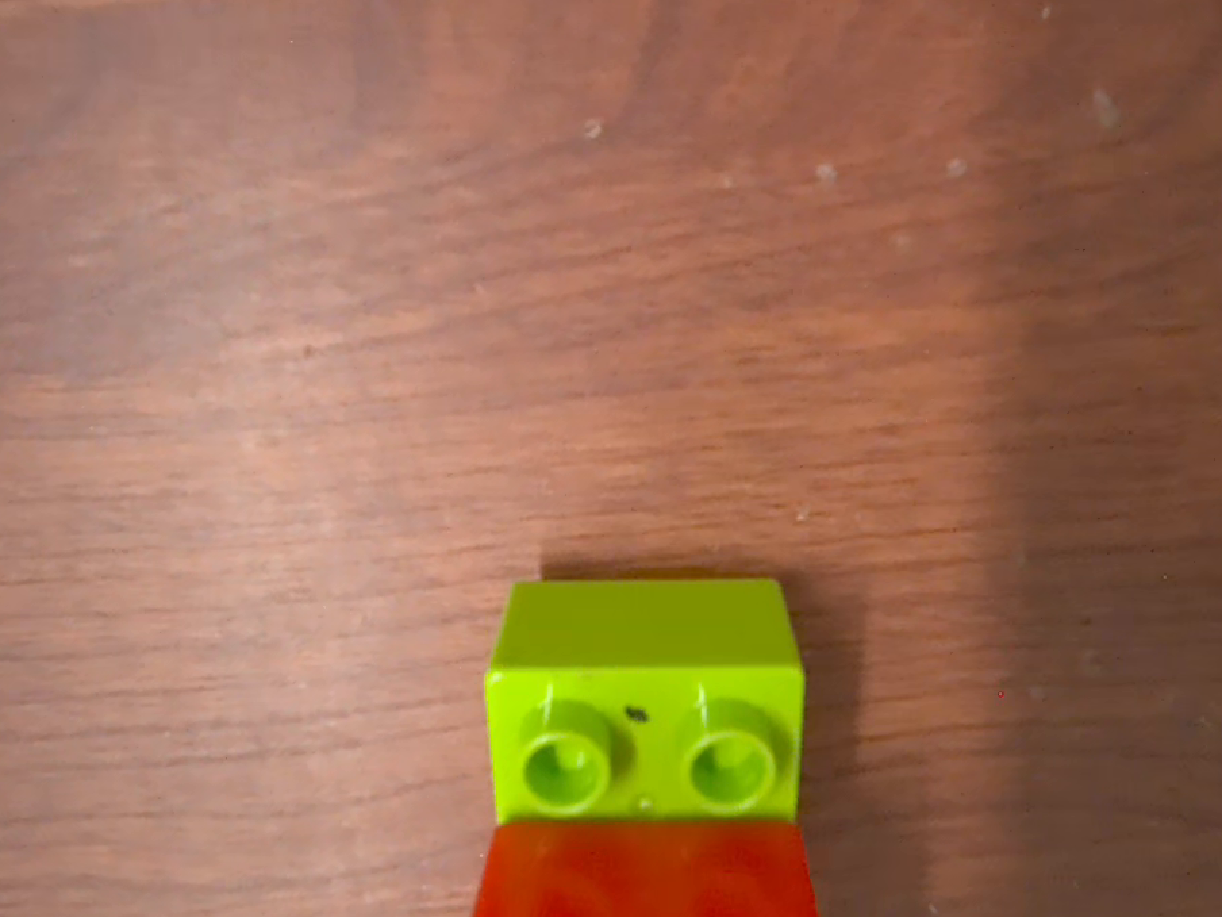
- Do you know how wide the lime green brick at [642, 680] is? A rough figure will do.
- Approximately 31 millimetres
